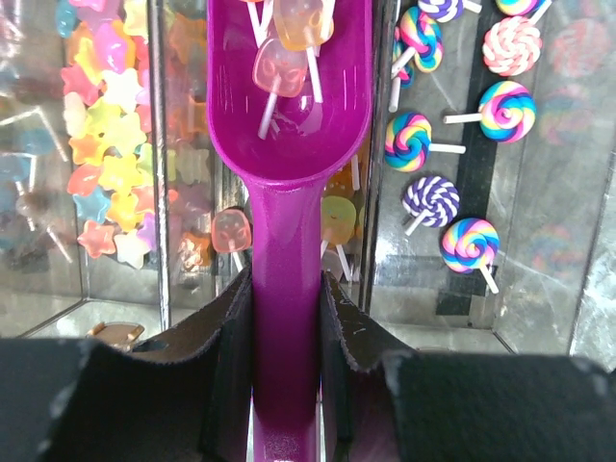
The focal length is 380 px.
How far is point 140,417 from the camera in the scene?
0.047 metres

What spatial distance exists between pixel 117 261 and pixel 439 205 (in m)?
0.180

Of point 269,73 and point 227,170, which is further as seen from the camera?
point 227,170

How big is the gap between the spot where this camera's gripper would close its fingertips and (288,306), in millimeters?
31

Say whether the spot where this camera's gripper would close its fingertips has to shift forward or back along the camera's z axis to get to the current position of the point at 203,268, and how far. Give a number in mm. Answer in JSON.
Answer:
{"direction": "forward", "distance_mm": 59}

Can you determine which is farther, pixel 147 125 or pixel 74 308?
pixel 74 308

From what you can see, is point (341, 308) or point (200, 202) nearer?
point (341, 308)

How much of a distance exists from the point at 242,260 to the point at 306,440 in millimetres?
100

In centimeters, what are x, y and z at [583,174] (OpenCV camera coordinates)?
(13.4, -2.9, 18.1)

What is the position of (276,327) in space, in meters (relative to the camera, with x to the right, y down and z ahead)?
(-0.009, 0.030, 0.119)

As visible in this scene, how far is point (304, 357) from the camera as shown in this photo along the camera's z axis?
12.0 centimetres

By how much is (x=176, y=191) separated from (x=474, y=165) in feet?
0.486

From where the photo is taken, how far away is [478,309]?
201mm

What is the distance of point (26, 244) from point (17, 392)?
23.7 cm

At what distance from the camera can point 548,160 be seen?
0.593 ft

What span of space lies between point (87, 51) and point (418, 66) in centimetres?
15.6

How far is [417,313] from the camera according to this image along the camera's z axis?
0.204m

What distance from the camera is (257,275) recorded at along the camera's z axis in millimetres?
122

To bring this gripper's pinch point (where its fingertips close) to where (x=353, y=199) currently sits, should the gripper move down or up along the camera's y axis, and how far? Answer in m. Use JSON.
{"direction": "up", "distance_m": 0.034}

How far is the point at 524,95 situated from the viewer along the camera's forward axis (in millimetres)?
169

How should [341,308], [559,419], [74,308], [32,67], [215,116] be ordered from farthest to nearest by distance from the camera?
[74,308], [32,67], [215,116], [341,308], [559,419]

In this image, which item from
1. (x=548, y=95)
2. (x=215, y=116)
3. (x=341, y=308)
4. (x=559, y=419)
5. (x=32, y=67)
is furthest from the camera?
(x=32, y=67)

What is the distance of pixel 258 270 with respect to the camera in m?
0.122

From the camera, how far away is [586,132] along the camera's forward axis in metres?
0.176

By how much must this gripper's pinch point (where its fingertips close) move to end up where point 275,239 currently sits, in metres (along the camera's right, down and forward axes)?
(-0.004, -0.016, -0.030)

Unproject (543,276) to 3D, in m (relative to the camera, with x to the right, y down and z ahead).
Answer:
(0.123, 0.022, 0.194)

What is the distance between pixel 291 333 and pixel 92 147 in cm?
14.9
